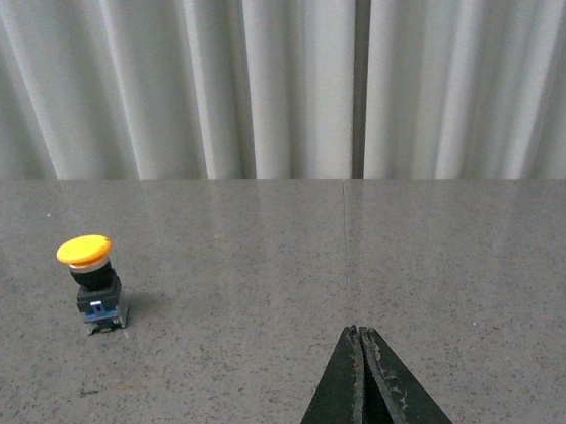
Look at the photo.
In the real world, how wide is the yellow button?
Approx. 1.5 in
